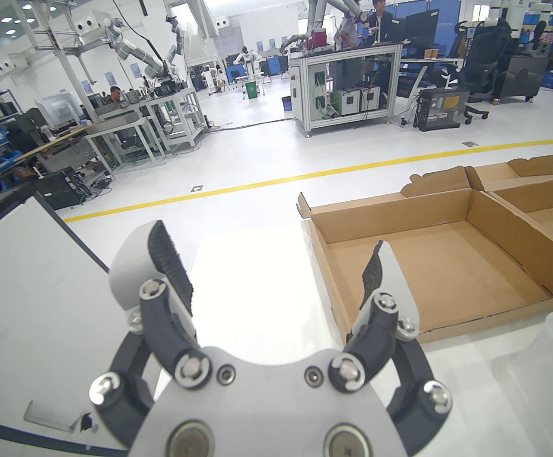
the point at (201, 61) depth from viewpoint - 553.9 centimetres
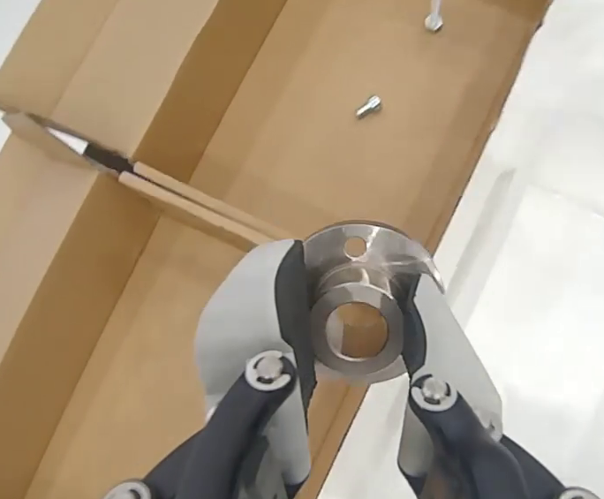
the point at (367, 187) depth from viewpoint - 34.7 centimetres
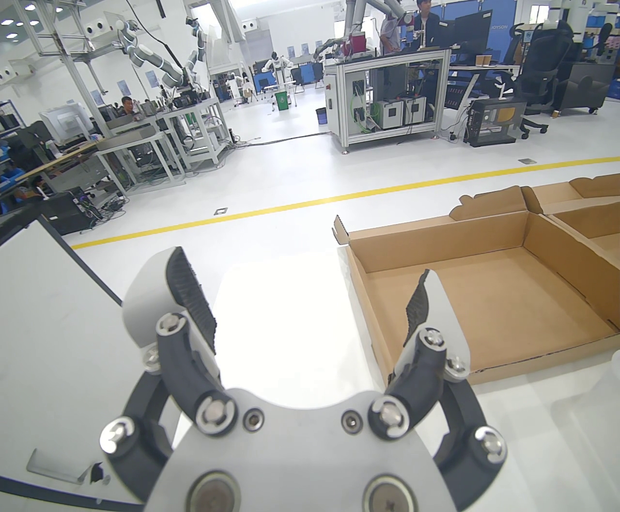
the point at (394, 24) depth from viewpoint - 249.5 centimetres
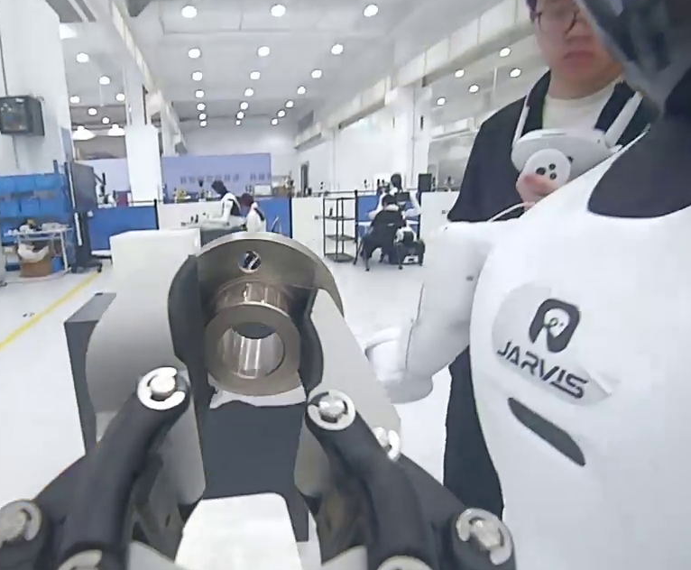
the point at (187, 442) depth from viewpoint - 8.5 centimetres
